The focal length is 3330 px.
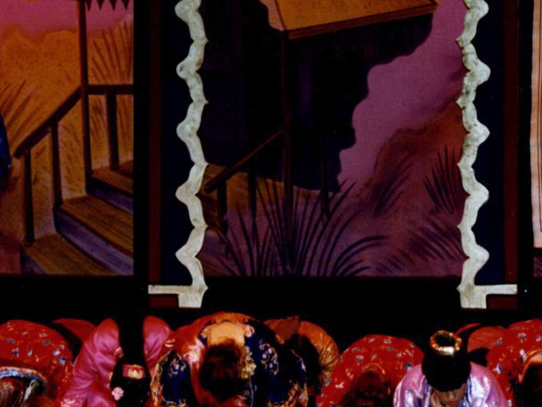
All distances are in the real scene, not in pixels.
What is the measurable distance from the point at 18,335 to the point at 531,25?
8.45 ft

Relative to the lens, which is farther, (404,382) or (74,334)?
(74,334)

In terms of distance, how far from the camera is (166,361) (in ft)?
38.0

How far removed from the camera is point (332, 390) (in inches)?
530

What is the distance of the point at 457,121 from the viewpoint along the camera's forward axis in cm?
1438

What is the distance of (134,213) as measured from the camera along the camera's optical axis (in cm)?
1497

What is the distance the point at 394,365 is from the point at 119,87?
2.34m

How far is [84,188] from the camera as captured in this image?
49.3 ft

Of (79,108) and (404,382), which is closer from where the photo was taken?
(404,382)

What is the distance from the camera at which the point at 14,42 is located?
49.6 feet

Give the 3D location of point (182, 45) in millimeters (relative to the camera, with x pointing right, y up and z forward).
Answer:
(-395, 701, 14841)

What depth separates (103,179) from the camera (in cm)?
1501

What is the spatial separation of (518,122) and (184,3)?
1.64 m

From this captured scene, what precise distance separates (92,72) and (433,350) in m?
4.08

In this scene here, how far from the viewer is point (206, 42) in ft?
48.6

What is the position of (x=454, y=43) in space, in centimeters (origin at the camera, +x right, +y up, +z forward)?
(79, 69, 1437)

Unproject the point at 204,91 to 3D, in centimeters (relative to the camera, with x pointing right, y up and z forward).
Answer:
(-29, 50, 1481)

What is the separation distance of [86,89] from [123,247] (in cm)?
73

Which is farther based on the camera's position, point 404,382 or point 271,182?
point 271,182

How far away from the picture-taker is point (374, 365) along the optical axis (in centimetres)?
1327

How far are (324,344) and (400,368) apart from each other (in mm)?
478
